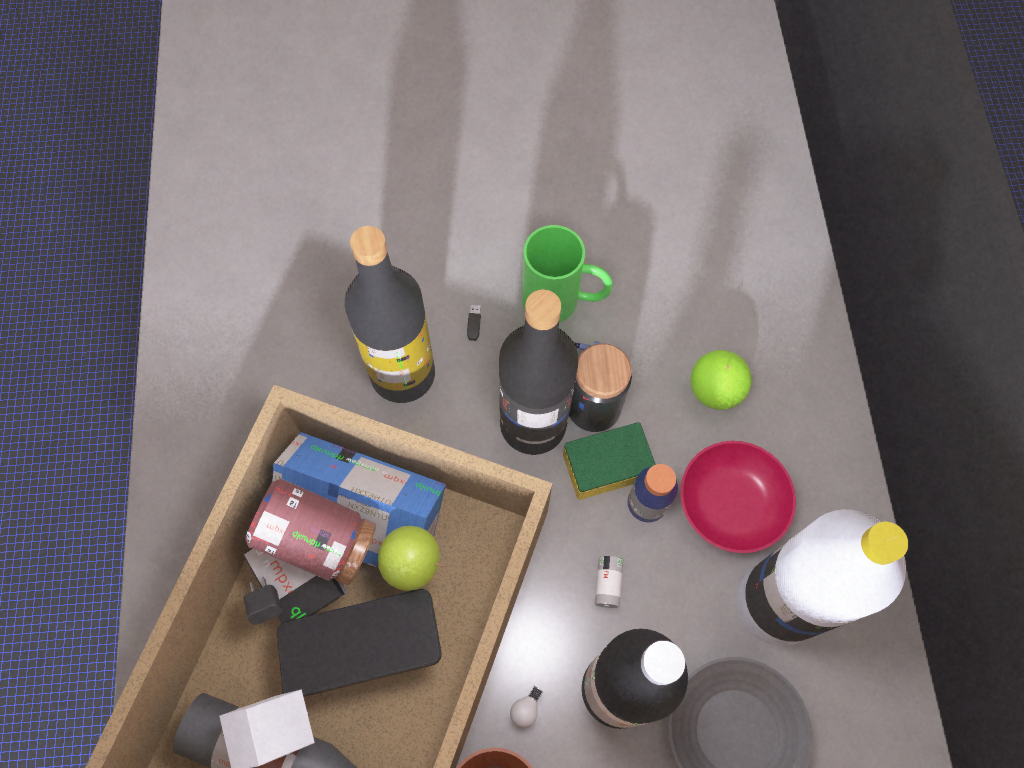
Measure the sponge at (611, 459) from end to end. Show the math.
True span ≈ 9.2 cm
Opposite edges: (569, 472), (649, 449)
Span in pixels = √((649 − 569)² + (472 − 449)²) = 83 px
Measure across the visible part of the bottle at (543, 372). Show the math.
True span ≈ 7.2 cm
Opposite edges: (499, 372), (576, 372)
Span in pixels = 576 − 499 = 77 px
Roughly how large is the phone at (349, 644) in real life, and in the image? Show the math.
True span ≈ 15.4 cm
Opposite edges: (279, 662), (436, 624)
Span in pixels = √((436 − 279)² + (662 − 624)²) = 162 px
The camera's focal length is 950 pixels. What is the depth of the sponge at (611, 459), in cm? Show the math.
Distance from the camera = focal length × true span / span in pixels = 950 × 9.2 / 83 = 105.3 cm
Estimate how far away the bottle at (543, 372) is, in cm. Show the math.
Distance from the camera = focal length × true span / span in pixels = 950 × 7.2 / 77 = 88.8 cm
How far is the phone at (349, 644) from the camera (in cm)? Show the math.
Distance from the camera = focal length × true span / span in pixels = 950 × 15.4 / 162 = 90.3 cm
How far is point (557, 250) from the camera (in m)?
1.089
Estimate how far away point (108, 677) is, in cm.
163.0
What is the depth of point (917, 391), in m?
1.180
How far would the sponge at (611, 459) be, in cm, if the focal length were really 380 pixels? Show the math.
Distance from the camera = focal length × true span / span in pixels = 380 × 9.2 / 83 = 42.1 cm
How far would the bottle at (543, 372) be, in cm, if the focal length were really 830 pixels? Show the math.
Distance from the camera = focal length × true span / span in pixels = 830 × 7.2 / 77 = 77.6 cm
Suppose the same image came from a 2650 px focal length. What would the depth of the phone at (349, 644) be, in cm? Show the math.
Distance from the camera = focal length × true span / span in pixels = 2650 × 15.4 / 162 = 251.9 cm
